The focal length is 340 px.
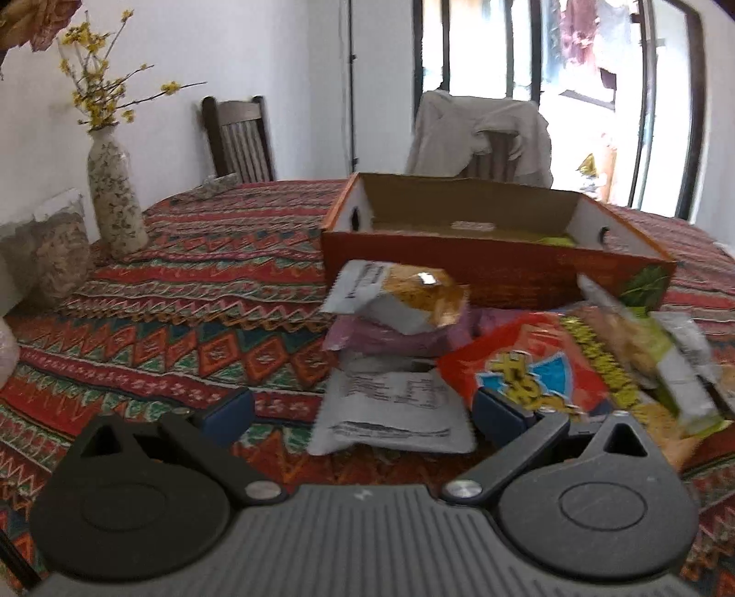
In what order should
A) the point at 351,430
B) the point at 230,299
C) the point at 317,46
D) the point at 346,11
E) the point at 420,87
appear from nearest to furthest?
the point at 351,430 → the point at 230,299 → the point at 346,11 → the point at 317,46 → the point at 420,87

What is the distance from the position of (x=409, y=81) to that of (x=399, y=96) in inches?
4.33

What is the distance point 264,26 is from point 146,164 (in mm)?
876

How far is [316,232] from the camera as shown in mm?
427

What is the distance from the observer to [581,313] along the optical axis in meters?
0.157

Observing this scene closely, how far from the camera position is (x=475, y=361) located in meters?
0.165

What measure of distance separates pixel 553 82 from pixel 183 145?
8.195 feet

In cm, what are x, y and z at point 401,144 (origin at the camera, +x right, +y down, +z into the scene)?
(20.5, -91.9, 179.8)

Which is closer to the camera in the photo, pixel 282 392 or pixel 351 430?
pixel 351 430

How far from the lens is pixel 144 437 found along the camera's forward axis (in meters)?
0.076

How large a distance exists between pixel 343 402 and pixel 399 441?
4.0 centimetres

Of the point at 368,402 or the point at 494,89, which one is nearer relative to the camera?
the point at 368,402

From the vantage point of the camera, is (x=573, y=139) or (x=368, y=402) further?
(x=573, y=139)

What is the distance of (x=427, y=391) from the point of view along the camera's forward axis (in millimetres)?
190

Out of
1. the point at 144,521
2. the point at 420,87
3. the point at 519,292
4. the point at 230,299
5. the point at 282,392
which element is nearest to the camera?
the point at 144,521

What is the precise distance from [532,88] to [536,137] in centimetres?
100.3

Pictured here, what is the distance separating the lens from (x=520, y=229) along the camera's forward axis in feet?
1.457

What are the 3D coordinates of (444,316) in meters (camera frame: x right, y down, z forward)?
(0.041, 0.005, 0.174)

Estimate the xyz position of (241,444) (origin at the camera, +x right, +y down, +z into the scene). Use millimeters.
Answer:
(-70, 77, 174)

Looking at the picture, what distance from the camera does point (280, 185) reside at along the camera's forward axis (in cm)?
66.5

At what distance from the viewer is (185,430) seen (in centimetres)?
7.9

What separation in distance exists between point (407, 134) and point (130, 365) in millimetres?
1916

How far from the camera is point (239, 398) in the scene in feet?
0.384
